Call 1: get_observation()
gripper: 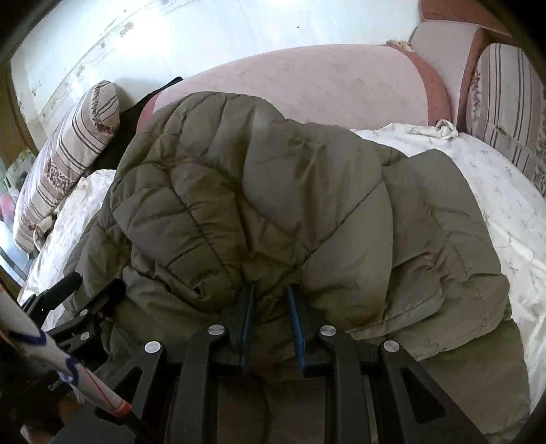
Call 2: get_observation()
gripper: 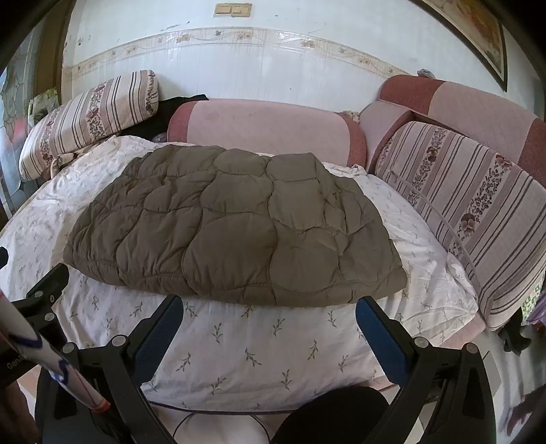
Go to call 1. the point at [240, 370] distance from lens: 0.064 m
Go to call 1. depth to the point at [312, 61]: 0.308 m
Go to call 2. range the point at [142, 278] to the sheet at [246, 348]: 0.149 m
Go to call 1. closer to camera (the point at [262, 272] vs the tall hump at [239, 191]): The point at [262, 272]
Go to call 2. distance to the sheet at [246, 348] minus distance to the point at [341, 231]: -0.093 m
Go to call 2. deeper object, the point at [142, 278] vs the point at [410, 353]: The point at [142, 278]
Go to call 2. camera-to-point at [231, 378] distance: 0.194 m
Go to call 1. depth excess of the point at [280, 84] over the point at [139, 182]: 0.196 m
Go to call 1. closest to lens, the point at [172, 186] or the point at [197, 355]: The point at [197, 355]
